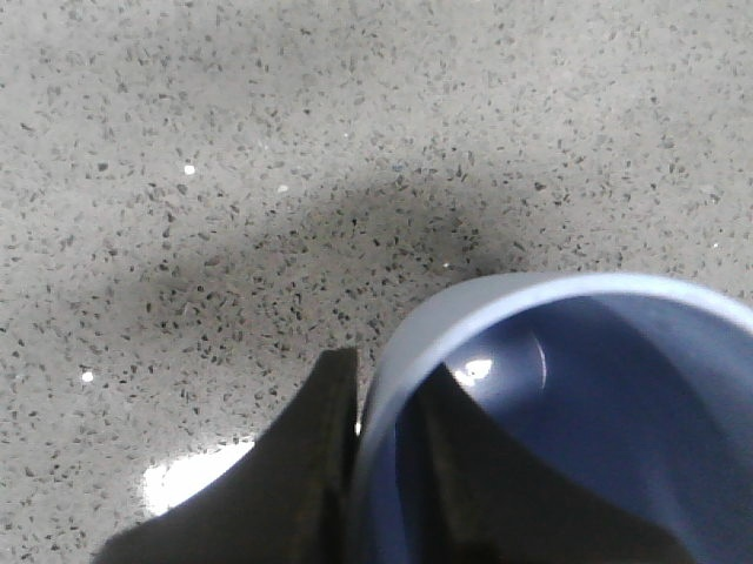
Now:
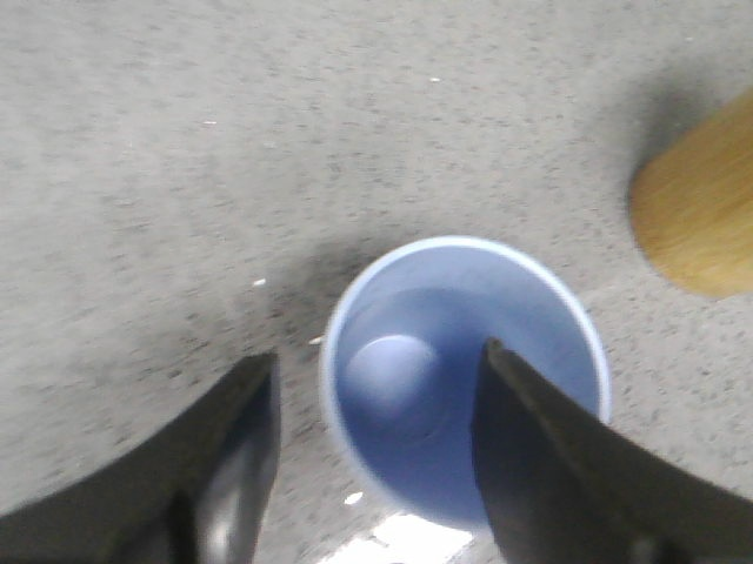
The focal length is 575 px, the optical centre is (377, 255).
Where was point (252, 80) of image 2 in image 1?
out of view
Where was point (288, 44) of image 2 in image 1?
out of view
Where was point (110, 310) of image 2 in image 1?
[486, 91]
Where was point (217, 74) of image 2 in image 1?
out of view
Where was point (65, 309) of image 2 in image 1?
[437, 77]
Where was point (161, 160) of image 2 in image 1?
out of view
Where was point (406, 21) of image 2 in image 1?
out of view
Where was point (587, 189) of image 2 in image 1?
out of view
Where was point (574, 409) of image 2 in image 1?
on the gripper
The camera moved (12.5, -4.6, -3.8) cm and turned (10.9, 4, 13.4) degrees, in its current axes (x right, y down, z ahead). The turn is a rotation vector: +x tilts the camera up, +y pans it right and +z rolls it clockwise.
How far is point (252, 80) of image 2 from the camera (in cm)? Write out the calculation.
Match in image 1: out of view, so can't triangulate
Depth by eye ≈ 27.9 cm
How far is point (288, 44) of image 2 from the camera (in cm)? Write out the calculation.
Match in image 1: out of view, so can't triangulate
Depth by eye ≈ 28.7 cm
